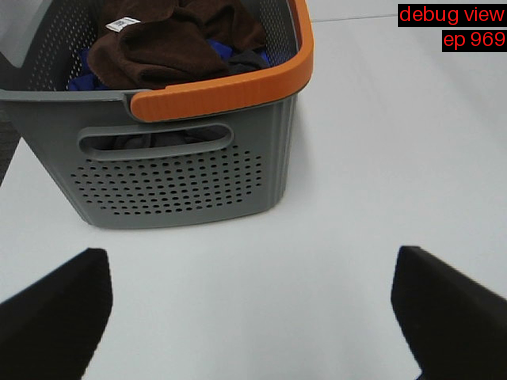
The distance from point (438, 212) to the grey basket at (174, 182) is 29 cm.
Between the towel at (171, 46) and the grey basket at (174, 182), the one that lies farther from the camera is the towel.
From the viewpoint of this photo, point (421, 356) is 11 cm away.
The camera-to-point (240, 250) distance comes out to 41 cm.
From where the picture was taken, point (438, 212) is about 43 cm away.
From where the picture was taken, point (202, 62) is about 42 cm away.
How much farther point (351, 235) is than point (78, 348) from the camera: 32 cm.
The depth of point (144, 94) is 27 cm.
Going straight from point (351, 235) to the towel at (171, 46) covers 28 cm.
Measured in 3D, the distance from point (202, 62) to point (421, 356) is 37 cm.
